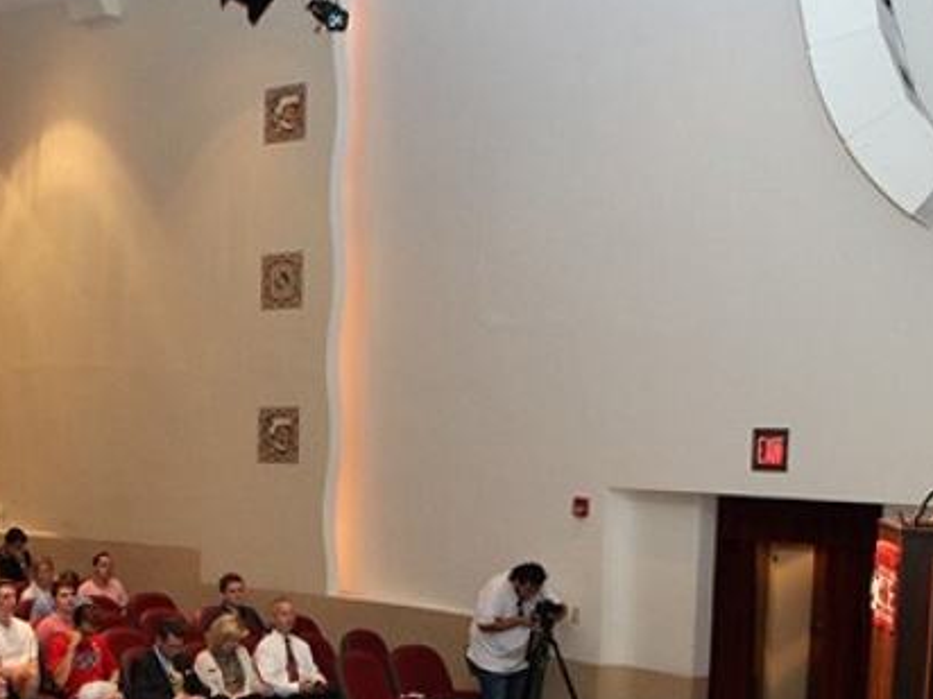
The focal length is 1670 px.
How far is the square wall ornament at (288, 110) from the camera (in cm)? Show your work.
Opposite edges: (285, 84), (285, 143)
Real span ≈ 36.6 cm
Span in pixels = 143 - 84 = 59 px
Distance = focal length · real span / span in pixels = 1670 · 36.6 / 59 = 1036.0 cm
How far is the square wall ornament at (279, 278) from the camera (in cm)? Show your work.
Opposite edges: (282, 252), (282, 311)
Real span ≈ 36.8 cm
Span in pixels = 311 - 252 = 59 px
Distance = focal length · real span / span in pixels = 1670 · 36.8 / 59 = 1041.6 cm
